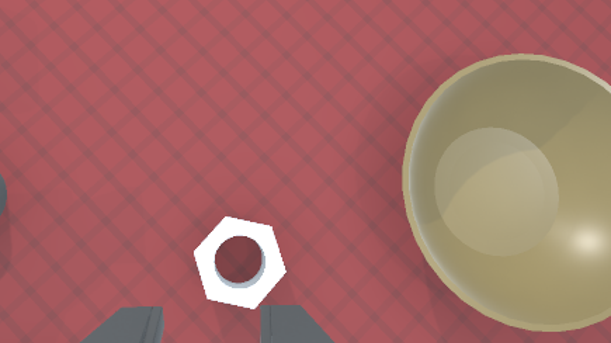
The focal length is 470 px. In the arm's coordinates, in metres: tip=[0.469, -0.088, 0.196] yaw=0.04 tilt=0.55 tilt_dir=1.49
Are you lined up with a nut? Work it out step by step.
Nut: at (239, 288)
Where the gripper would land: (218, 260)
Gap right in the image ≈ 0.011 m
Gap up in the image ≈ -0.011 m
Image right, in the arm's axes = (cos(yaw), sin(yaw)) = (cos(0.04), sin(0.04)) = (0.999, 0.040)
Image up, in the arm's axes = (-sin(yaw), cos(yaw)) = (-0.040, 0.999)
Move = gap right × image right + gap up × image up = 0.011 × (0.999, 0.040) + (-0.011) × (-0.040, 0.999) = (0.011, -0.011) m
New position = tip + move = (0.469, -0.088) + (0.011, -0.011) = (0.480, -0.099) m
Length of the move = √(0.011² + (-0.011)²) = 0.016 m
Lined up (within 0.02 m)? 0.016 < 0.02, so yes
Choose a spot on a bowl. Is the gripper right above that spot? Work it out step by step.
Bowl: at (517, 190)
Where the gripper would land: (218, 260)
Gap right in the image ≈ 0.160 m
Gap up in the image ≈ 0.033 m
Image right, in the arm's axes = (cos(yaw), sin(yaw)) = (cos(0.04), sin(0.04)) = (0.999, 0.040)
Image up, in the arm's axes = (-sin(yaw), cos(yaw)) = (-0.040, 0.999)
Move = gap right × image right + gap up × image up = 0.160 × (0.999, 0.040) + 0.033 × (-0.040, 0.999) = (0.159, 0.039) m
New position = tip + move = (0.469, -0.088) + (0.159, 0.039) = (0.628, -0.049) m
Length of the move = √(0.159² + 0.039²) = 0.164 m
Lined up (within 0.02 m)? 0.164 ≥ 0.02, so no
